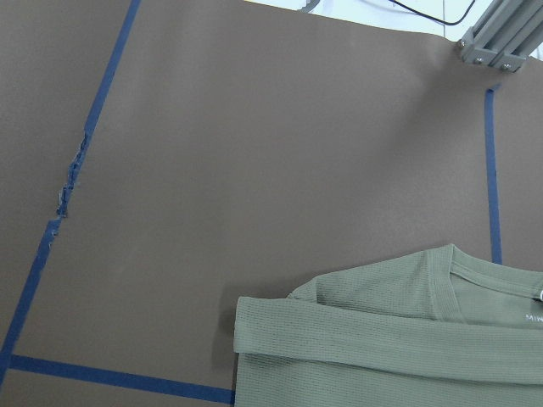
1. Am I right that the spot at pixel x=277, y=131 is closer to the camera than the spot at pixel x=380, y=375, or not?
no
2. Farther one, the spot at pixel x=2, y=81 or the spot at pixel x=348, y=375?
the spot at pixel x=2, y=81
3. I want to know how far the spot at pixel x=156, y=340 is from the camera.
around 312 millimeters
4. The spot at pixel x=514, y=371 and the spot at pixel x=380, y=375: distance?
around 117 millimeters
